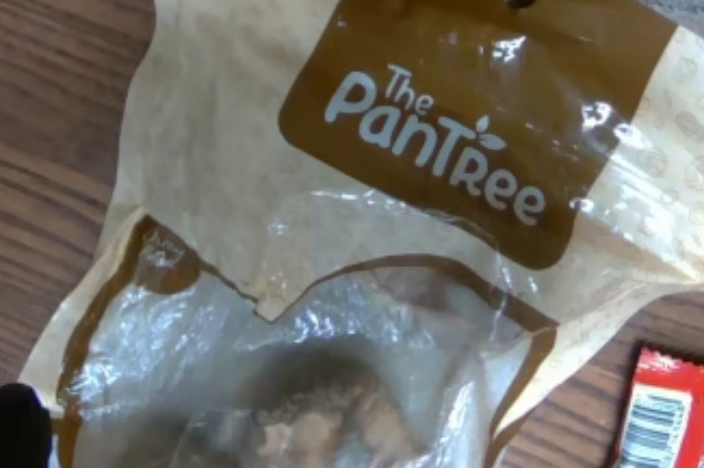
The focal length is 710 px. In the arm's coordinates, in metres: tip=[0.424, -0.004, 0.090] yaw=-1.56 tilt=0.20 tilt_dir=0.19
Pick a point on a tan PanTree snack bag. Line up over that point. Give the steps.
Tan PanTree snack bag: pixel (451, 157)
Spot straight below the gripper: (413, 250)
Gap right in the picture ≈ 0.008 m
Gap up in the picture ≈ 0.022 m
Picture right, in the arm's axes = (cos(yaw), sin(yaw)) = (cos(-1.56), sin(-1.56)) = (0.011, -1.000)
Picture up, in the arm's axes = (-sin(yaw), cos(yaw)) = (1.000, 0.011)
Move = gap right × picture right + gap up × picture up = 0.008 × (0.011, -1.000) + 0.022 × (1.000, 0.011) = (0.022, -0.008) m
New position = tip + move = (0.424, -0.004) + (0.022, -0.008) = (0.446, -0.012) m
Length of the move = √(0.022² + (-0.008)²) = 0.023 m
Already lined up (within 0.02 m)? 0.023 ≥ 0.02, so no
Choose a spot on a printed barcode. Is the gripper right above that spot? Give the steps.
Printed barcode: pixel (657, 412)
Spot straight below the gripper: (413, 250)
Gap right in the picture ≈ 0.066 m
Gap up in the picture ≈ -0.052 m
Picture right, in the arm's axes = (cos(yaw), sin(yaw)) = (cos(-1.56), sin(-1.56)) = (0.011, -1.000)
Picture up, in the arm's axes = (-sin(yaw), cos(yaw)) = (1.000, 0.011)
Move = gap right × picture right + gap up × picture up = 0.066 × (0.011, -1.000) + (-0.052) × (1.000, 0.011) = (-0.051, -0.067) m
New position = tip + move = (0.424, -0.004) + (-0.051, -0.067) = (0.373, -0.071) m
Length of the move = √((-0.051)² + (-0.067)²) = 0.084 m
Lined up (within 0.02 m)? 0.084 ≥ 0.02, so no
